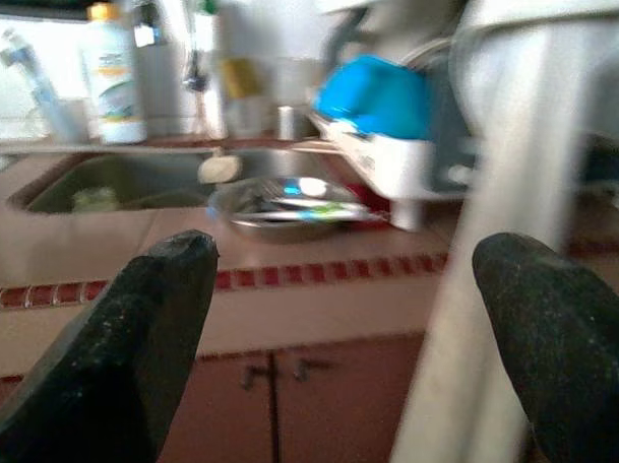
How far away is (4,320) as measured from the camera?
300 mm

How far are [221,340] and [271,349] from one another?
0.154 ft

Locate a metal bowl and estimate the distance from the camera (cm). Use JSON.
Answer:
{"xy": [289, 203], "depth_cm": 41.9}

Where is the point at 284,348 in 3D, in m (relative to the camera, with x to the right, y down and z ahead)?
(-0.023, 0.104, 0.364)

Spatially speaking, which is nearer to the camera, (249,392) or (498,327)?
(498,327)

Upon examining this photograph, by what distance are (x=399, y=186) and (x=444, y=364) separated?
163 millimetres

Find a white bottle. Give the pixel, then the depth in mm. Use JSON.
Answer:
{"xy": [111, 71], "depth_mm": 682}

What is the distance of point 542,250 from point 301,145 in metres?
0.653

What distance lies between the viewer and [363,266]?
34.9 centimetres

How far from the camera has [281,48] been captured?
2.494 feet

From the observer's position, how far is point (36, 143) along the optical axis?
0.750 m

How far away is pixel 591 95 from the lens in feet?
0.939

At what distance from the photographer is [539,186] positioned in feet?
1.002

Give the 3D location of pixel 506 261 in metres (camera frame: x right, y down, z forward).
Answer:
(0.042, 0.006, 0.086)

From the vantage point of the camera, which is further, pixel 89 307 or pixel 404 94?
pixel 404 94

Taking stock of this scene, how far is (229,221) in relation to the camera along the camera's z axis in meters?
0.395

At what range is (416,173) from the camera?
13.97 inches

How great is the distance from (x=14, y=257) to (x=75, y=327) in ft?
1.219

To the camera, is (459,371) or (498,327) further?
(459,371)
